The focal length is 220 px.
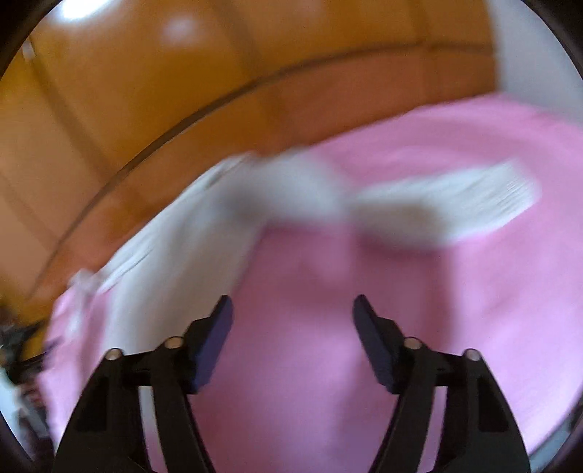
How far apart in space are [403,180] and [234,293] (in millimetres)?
239

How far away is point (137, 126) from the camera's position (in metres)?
0.318

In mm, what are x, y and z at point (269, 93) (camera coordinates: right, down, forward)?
(-40, -281, 349)

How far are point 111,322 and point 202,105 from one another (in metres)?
0.414

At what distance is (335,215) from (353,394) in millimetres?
183

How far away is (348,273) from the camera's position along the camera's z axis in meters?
0.195

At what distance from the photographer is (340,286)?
0.189m

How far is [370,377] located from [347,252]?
0.116 m

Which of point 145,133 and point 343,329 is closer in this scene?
point 343,329

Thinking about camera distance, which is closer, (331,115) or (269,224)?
(269,224)

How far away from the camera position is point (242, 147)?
0.417m

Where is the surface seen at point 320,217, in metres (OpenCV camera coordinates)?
(0.034, -0.031, 0.255)

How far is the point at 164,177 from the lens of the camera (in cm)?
41.4

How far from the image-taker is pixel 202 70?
285mm

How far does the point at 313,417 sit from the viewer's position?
0.128m

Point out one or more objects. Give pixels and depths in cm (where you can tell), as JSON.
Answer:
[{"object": "sleeve", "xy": [456, 207], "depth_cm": 18.9}, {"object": "sweater", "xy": [182, 255], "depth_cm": 30.4}, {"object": "white wall", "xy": [528, 47]}]

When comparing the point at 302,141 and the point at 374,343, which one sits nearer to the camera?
the point at 374,343

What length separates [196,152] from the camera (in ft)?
1.307
